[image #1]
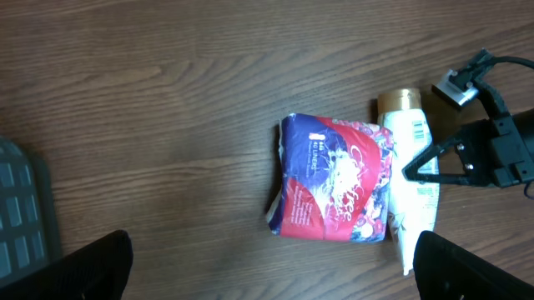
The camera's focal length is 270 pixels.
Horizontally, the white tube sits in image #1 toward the right.
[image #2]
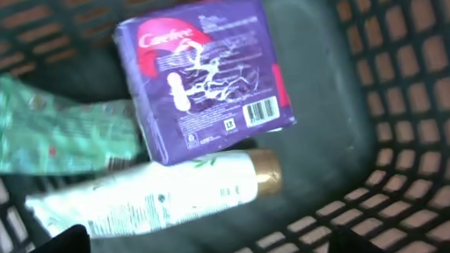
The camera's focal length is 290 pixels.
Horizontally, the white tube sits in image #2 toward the left.
